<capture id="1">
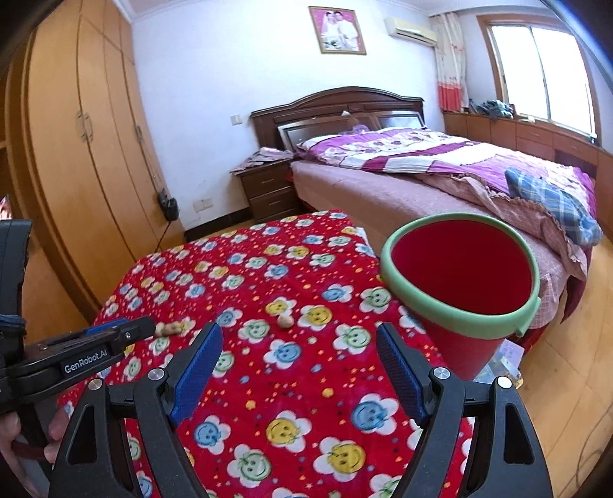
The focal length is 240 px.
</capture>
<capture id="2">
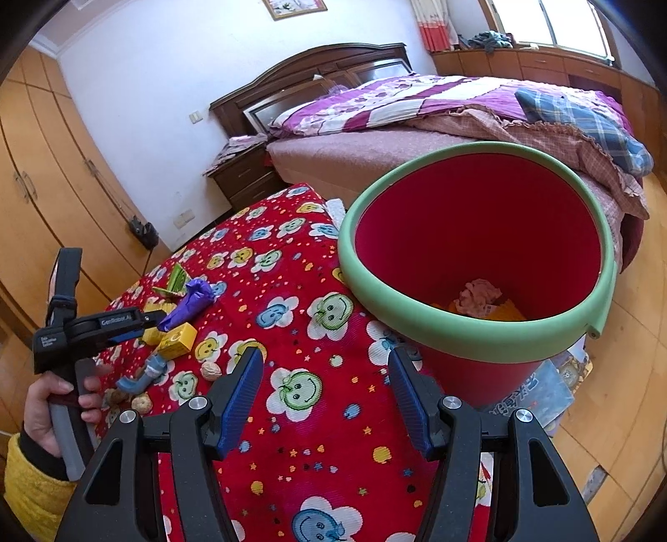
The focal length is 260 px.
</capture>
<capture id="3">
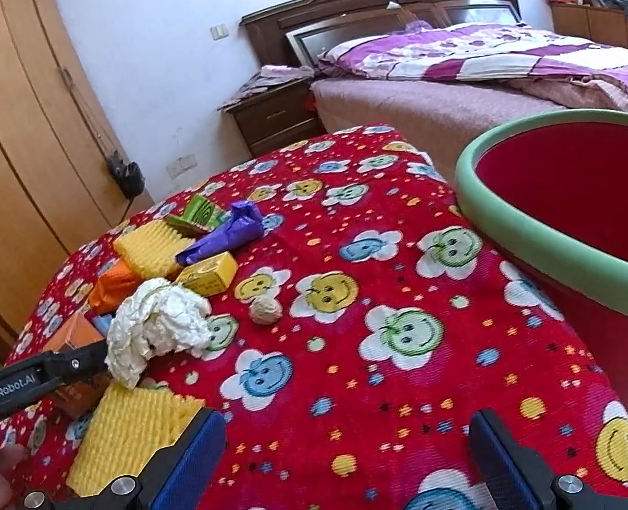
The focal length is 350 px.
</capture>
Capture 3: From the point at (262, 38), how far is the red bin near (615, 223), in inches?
About 79.5 in
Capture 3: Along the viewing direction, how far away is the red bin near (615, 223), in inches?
About 10.5 in
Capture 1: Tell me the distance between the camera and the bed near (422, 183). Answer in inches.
About 35.0 in
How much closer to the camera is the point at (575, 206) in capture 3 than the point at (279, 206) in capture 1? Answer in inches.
63.3 in
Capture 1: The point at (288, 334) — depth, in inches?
About 10.0 in
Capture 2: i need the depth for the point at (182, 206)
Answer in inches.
About 68.4 in
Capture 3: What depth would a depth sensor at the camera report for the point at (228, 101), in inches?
About 69.4 in
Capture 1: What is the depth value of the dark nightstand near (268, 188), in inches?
About 71.2 in
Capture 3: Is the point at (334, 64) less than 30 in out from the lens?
Nope
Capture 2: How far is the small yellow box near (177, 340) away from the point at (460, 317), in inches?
About 9.0 in
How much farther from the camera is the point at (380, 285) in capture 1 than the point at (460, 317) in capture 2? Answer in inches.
6.2 in
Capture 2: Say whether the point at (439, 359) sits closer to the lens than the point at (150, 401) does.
Yep
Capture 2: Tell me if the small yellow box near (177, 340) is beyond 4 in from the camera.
Yep
